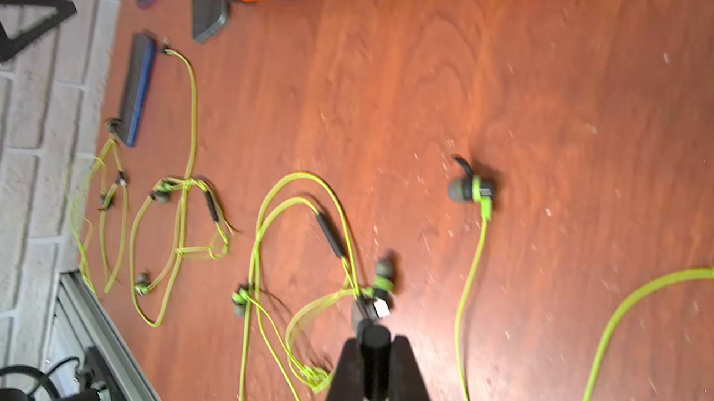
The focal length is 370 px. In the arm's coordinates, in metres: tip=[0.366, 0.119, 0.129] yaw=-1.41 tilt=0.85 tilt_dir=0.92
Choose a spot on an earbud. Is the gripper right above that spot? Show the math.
Earbud: pixel (469, 188)
Where the gripper would land: (525, 280)
Gap right in the picture ≈ -0.024 m
Gap up in the picture ≈ 0.042 m
Picture right, in the arm's axes = (cos(yaw), sin(yaw)) = (cos(-1.41), sin(-1.41)) = (0.160, -0.987)
Picture up, in the arm's axes = (-sin(yaw), cos(yaw)) = (0.987, 0.160)
Move = gap right × picture right + gap up × picture up = -0.024 × (0.160, -0.987) + 0.042 × (0.987, 0.160) = (0.038, 0.030) m
Target = tip + move = (0.366, 0.119) + (0.038, 0.030) = (0.404, 0.149) m
Distance to move = √(0.038² + 0.030²) = 0.048 m
Lined up (within 0.02 m)? 0.048 ≥ 0.02, so no
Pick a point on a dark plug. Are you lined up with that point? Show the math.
Dark plug: pixel (375, 362)
Where the gripper would land: (525, 280)
Gap right in the picture ≈ 0.007 m, after correcting for the viewing angle (in raw pixels, the point is left of the landing spot)
Gap up in the picture ≈ 0.005 m, after correcting for the viewing angle (in raw pixels, the point is below the landing spot)
Picture right, in the arm's axes = (cos(yaw), sin(yaw)) = (cos(-1.41), sin(-1.41)) = (0.160, -0.987)
Picture up, in the arm's axes = (-sin(yaw), cos(yaw)) = (0.987, 0.160)
Move = gap right × picture right + gap up × picture up = 0.007 × (0.160, -0.987) + 0.005 × (0.987, 0.160) = (0.006, -0.006) m
Target = tip + move = (0.366, 0.119) + (0.006, -0.006) = (0.372, 0.113) m
Distance to move = √(0.006² + (-0.006)²) = 0.008 m
Lined up (within 0.02 m)? 0.008 < 0.02, so yes
